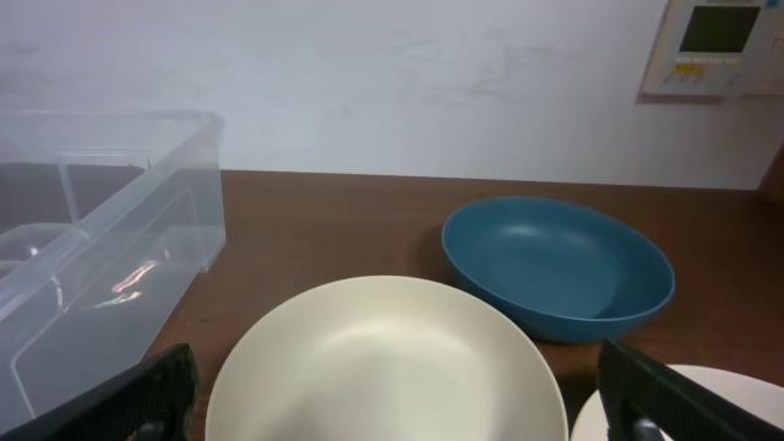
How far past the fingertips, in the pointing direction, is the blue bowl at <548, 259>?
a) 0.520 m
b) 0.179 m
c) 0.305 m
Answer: c)
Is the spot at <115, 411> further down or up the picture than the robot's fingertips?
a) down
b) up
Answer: a)
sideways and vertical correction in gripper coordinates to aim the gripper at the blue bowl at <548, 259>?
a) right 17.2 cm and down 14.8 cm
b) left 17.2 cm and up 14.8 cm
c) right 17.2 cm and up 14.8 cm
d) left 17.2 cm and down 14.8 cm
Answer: a)
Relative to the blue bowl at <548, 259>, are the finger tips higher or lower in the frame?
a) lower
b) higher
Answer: a)
